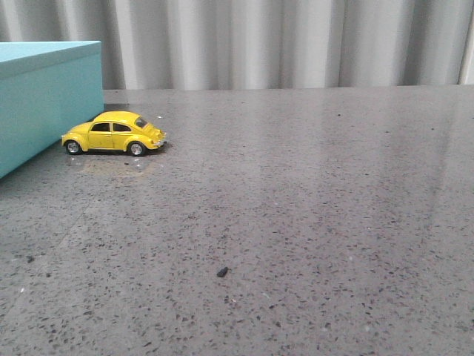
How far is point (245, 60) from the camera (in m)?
0.715
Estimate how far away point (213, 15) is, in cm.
71.3
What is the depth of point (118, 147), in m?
0.384
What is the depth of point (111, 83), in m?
0.801
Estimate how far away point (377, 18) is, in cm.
69.9
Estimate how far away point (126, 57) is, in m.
0.711
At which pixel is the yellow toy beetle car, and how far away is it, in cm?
(129, 131), 37.9 cm
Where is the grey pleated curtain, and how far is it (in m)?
(145, 44), 0.714 m
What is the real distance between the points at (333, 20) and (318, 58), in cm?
7.3
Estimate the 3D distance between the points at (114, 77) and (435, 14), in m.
0.672
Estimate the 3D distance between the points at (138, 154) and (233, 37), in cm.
47.8
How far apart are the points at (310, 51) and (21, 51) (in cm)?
49.4
